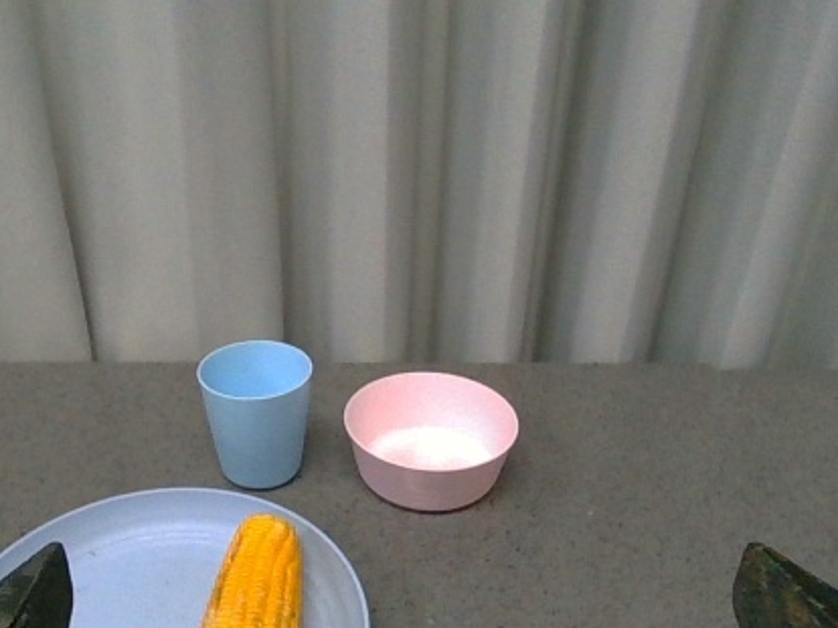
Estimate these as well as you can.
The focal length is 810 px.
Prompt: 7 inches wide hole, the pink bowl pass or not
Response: Yep

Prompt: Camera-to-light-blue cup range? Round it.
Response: 23 inches

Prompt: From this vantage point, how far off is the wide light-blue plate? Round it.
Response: 20 inches

